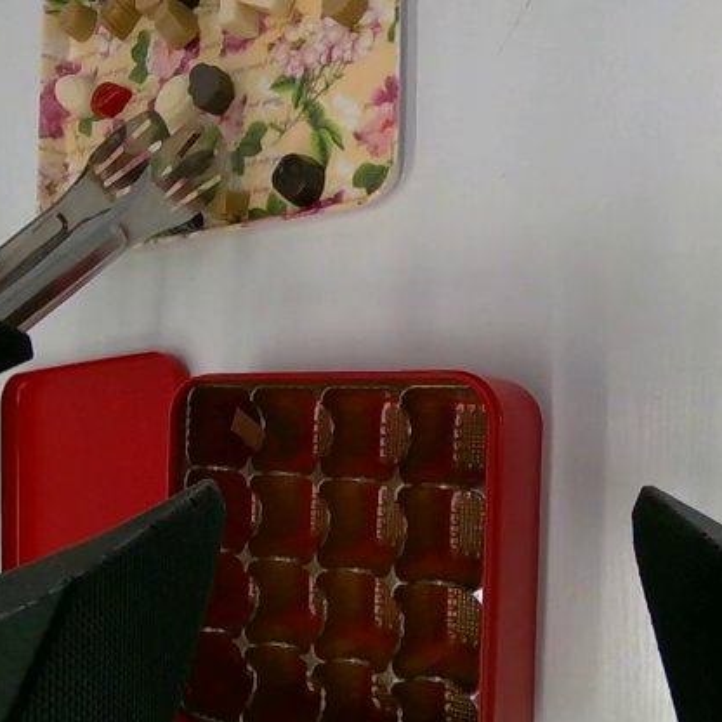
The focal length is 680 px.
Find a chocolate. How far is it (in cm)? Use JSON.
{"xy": [210, 85], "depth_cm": 39.8}
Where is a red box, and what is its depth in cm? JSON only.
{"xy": [429, 452], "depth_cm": 32.4}
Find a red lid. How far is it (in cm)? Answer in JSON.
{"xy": [85, 426], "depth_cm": 47.1}
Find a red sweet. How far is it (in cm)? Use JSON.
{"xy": [110, 96], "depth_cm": 45.0}
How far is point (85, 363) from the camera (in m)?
0.464
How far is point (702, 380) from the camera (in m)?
0.291
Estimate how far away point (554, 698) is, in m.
0.317
